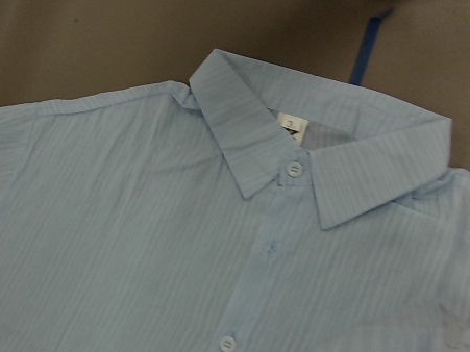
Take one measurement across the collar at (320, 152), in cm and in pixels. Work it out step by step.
Physical size ~ 17.9 cm
Edge pixels: (206, 122), (429, 181)
Size in pixels = sqrt((429 - 206)**2 + (181 - 122)**2) = 231 px
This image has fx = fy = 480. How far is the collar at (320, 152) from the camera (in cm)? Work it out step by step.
Distance from the camera = focal length * physical size / size in pixels = 480 * 17.9 / 231 = 37.2 cm
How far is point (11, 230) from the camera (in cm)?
44.4
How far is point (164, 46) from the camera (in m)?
0.455
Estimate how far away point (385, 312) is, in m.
0.349
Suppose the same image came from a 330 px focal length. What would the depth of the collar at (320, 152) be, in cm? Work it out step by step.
Distance from the camera = focal length * physical size / size in pixels = 330 * 17.9 / 231 = 25.6 cm
